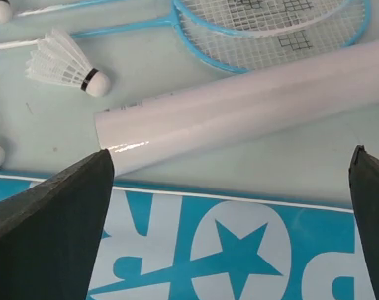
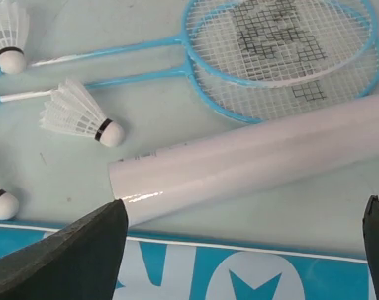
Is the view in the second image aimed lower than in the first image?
no
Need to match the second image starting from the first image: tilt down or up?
up
